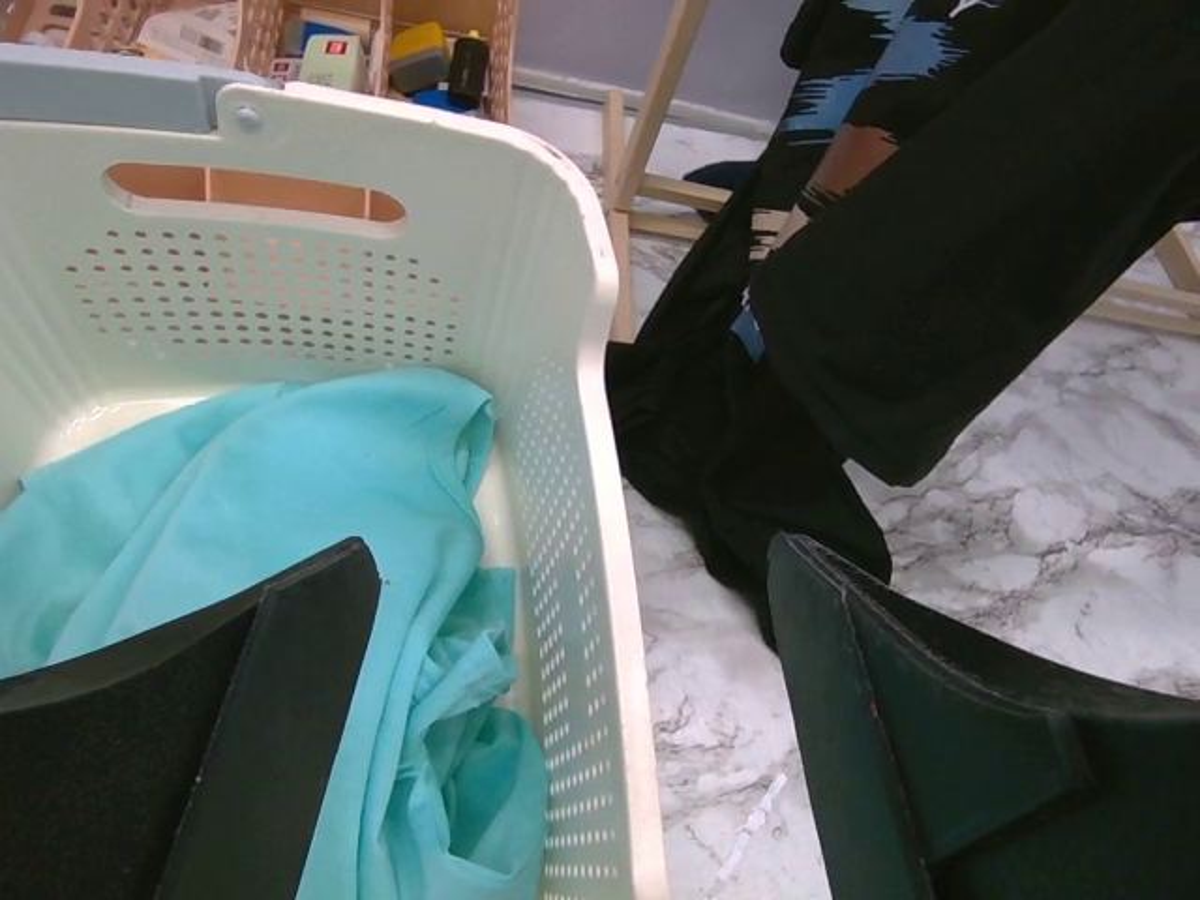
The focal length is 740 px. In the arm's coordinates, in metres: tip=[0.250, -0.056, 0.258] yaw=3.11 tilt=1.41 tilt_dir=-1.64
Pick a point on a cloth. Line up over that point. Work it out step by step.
Cloth: at (143, 529)
Going straight down, the gripper lands at: (469, 735)
Error right in the image ≈ -0.148 m
Error up in the image ≈ 0.076 m
Image right, in the arm's axes = (cos(yaw), sin(yaw)) = (cos(3.11), sin(3.11)) = (-1.000, 0.032)
Image up, in the arm's axes = (-sin(yaw), cos(yaw)) = (-0.032, -1.000)
Move = error right × image right + error up × image up = -0.148 × (-1.000, 0.032) + 0.076 × (-0.032, -1.000) = (0.146, -0.081) m
Target = tip + move = (0.250, -0.056) + (0.146, -0.081) = (0.396, -0.137) m
Length of the move = √(0.146² + (-0.081)²) = 0.167 m
Lined up before moving (within 0.02 m)? 0.167 ≥ 0.02, so no
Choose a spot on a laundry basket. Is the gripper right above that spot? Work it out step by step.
Laundry basket: at (147, 304)
Going straight down, the gripper lands at: (469, 735)
Error right in the image ≈ -0.170 m
Error up in the image ≈ 0.179 m
Image right, in the arm's axes = (cos(yaw), sin(yaw)) = (cos(3.11), sin(3.11)) = (-1.000, 0.032)
Image up, in the arm's axes = (-sin(yaw), cos(yaw)) = (-0.032, -1.000)
Move = error right × image right + error up × image up = -0.170 × (-1.000, 0.032) + 0.179 × (-0.032, -1.000) = (0.164, -0.184) m
Target = tip + move = (0.250, -0.056) + (0.164, -0.184) = (0.414, -0.240) m
Length of the move = √(0.164² + (-0.184)²) = 0.246 m
Lined up (within 0.02 m)? 0.246 ≥ 0.02, so no
